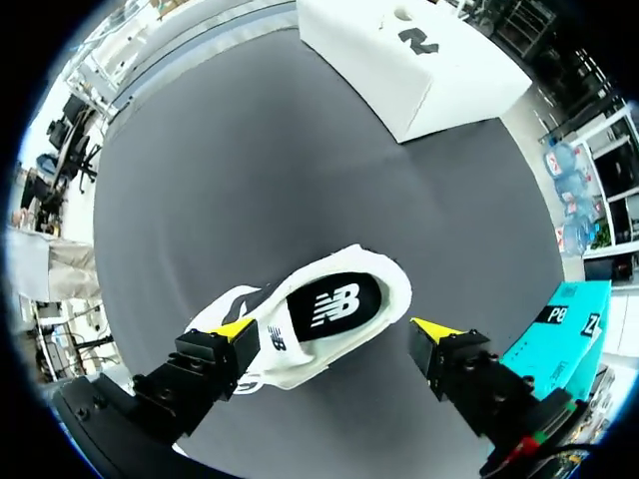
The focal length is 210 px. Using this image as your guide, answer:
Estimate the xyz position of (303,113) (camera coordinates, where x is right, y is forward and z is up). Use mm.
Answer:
(-49, 274, 204)

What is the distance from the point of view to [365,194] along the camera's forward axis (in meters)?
0.262

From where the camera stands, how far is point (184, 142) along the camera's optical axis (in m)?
0.269

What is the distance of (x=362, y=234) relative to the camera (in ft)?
0.840

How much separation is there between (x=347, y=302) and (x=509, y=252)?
286 mm

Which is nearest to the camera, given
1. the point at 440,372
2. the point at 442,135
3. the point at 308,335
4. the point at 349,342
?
the point at 440,372

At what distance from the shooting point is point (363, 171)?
265 millimetres

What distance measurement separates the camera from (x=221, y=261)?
0.813ft

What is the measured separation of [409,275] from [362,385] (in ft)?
0.527

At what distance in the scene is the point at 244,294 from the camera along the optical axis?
23.9cm

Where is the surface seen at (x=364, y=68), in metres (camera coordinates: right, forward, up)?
(0.043, 0.216, 0.252)

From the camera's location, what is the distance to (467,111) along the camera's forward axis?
0.226m

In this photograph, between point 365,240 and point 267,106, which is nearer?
point 365,240

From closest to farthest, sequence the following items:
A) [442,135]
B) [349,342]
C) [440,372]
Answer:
1. [440,372]
2. [349,342]
3. [442,135]

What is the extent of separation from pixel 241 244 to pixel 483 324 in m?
0.369

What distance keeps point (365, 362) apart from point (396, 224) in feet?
0.602

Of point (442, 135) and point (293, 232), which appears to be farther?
point (442, 135)

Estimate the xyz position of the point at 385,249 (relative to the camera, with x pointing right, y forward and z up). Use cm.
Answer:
(6.3, 25.5, -0.5)

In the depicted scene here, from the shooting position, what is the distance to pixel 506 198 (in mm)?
269

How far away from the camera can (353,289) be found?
20.7cm

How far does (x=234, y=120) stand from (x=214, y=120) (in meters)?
0.046

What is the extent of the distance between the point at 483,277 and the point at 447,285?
0.229ft

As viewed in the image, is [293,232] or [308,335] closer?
[308,335]
